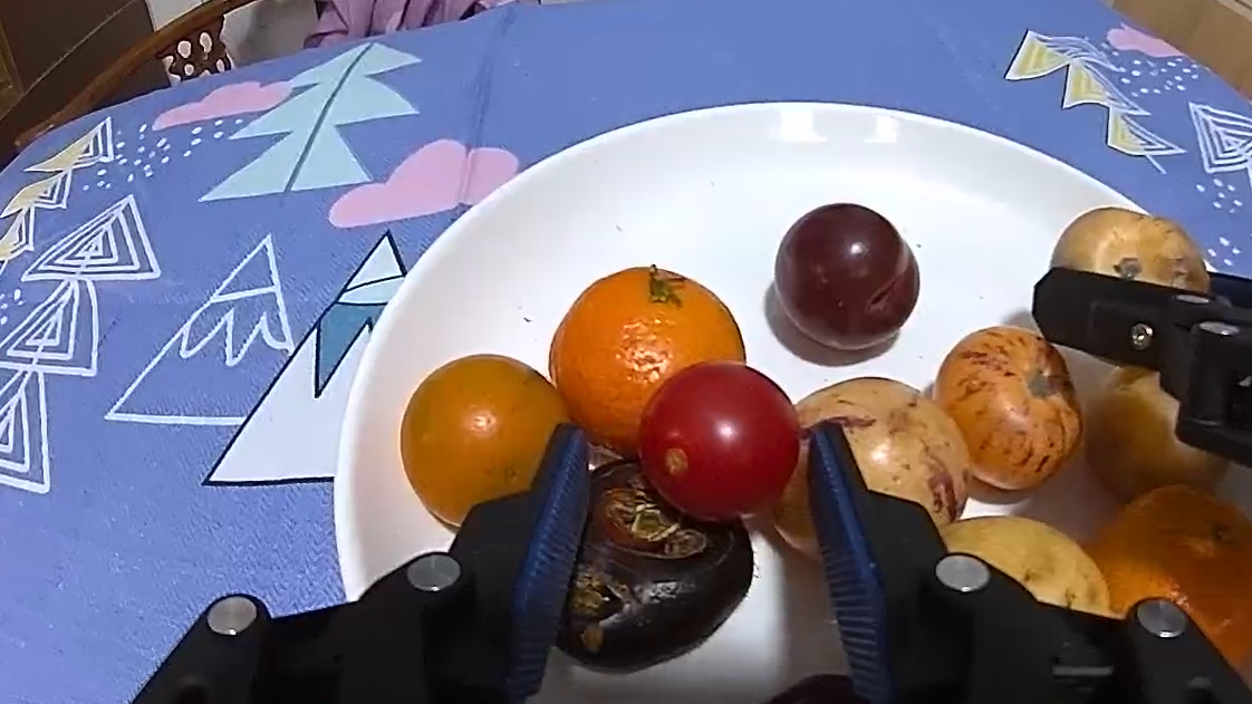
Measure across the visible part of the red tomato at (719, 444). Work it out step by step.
Physical size ~ 2.9 cm
Endpoints: (719, 362), (719, 519)
Size in pixels = 519 - 362 = 157 px
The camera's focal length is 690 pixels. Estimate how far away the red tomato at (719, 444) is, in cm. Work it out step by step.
Depth = focal length * physical size / size in pixels = 690 * 2.9 / 157 = 12.7 cm
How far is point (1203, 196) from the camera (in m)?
0.28
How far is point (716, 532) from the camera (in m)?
0.13
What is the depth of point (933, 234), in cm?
23.1
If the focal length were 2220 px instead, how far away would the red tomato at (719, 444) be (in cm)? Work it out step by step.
Depth = focal length * physical size / size in pixels = 2220 * 2.9 / 157 = 41.0 cm
